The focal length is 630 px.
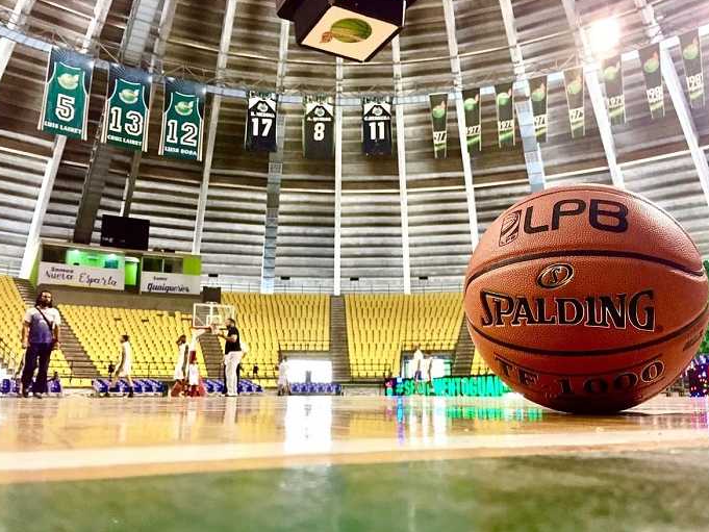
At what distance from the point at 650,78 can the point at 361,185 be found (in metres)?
11.8

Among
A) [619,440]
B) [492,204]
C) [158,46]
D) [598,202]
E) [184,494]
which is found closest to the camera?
[184,494]

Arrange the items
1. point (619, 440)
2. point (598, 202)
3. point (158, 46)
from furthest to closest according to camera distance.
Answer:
1. point (158, 46)
2. point (598, 202)
3. point (619, 440)

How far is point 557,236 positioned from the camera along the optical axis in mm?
3165

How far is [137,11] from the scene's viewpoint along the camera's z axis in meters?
20.3

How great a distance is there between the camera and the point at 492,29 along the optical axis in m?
22.5

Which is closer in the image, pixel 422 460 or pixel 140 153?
pixel 422 460

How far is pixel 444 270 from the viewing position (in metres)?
27.9

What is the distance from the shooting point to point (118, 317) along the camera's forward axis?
24.7 metres

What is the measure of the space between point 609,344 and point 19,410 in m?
3.58

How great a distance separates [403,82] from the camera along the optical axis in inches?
952

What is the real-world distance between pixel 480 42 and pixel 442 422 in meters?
22.6

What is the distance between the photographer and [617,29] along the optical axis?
21.4m

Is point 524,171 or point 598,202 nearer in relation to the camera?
point 598,202

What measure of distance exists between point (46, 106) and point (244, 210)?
10217 millimetres

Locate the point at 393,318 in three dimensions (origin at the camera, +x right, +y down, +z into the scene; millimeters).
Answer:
(1667, 2251, 27375)

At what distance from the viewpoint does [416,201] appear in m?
26.9

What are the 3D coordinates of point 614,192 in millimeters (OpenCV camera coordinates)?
(1379, -392, 3349)

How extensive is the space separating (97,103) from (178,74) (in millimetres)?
3408

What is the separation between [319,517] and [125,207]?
2660 centimetres

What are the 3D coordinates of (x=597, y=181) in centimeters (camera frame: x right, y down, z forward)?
(953, -331, 2483)

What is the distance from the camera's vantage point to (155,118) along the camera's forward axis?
2479cm

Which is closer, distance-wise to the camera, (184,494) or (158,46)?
(184,494)
